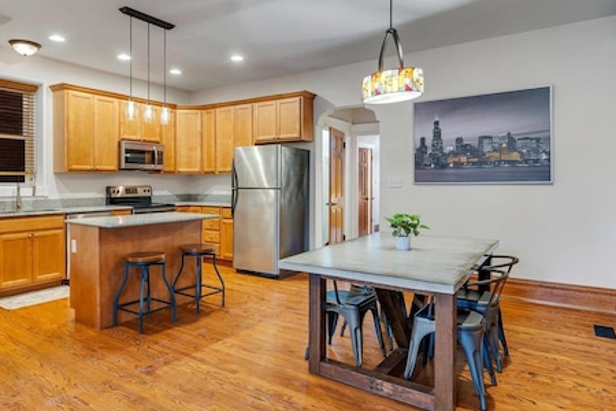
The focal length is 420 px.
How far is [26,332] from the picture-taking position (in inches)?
127

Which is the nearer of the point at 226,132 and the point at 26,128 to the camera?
the point at 26,128

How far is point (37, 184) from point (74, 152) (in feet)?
1.92

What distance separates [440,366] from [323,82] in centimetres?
416

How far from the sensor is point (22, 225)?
13.6 ft

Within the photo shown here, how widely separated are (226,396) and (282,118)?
3926mm

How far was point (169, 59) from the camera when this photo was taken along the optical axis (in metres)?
4.93

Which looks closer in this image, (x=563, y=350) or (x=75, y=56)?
(x=563, y=350)

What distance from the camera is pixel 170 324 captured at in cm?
356

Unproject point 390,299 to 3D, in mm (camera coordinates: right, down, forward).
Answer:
(549, 631, 2955)

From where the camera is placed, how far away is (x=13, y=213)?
13.9ft

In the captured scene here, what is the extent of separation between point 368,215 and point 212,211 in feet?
12.0

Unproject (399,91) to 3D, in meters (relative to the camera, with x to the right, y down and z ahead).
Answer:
(0.57, -0.73, 2.68)

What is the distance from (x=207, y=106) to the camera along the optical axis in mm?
6255

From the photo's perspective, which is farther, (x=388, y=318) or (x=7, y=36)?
(x=7, y=36)

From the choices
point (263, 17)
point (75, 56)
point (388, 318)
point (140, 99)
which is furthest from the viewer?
point (140, 99)

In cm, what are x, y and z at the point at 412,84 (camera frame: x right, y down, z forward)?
(65, -77, 267)

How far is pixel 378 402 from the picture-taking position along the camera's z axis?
247 cm

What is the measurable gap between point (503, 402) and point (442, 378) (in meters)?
0.48

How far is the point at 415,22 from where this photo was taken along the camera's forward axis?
3.99 metres

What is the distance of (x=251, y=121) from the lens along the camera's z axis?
5.87 m

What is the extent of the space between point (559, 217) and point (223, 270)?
157 inches

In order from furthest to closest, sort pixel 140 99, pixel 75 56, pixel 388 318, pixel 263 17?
pixel 140 99 → pixel 75 56 → pixel 263 17 → pixel 388 318
